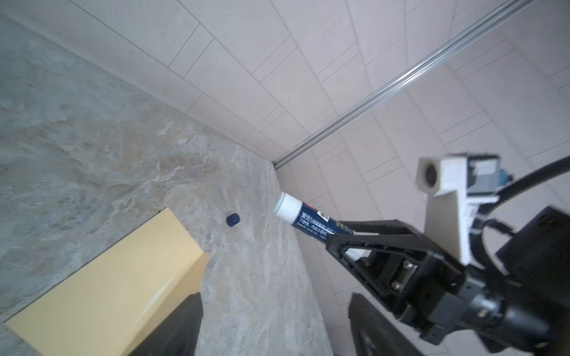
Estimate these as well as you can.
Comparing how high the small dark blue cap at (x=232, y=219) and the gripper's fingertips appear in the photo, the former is higher.
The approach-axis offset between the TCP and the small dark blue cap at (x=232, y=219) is 35.1 centimeters.
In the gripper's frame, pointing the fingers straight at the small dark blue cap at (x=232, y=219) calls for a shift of 10.1 centimeters to the left and 19.6 centimeters down.
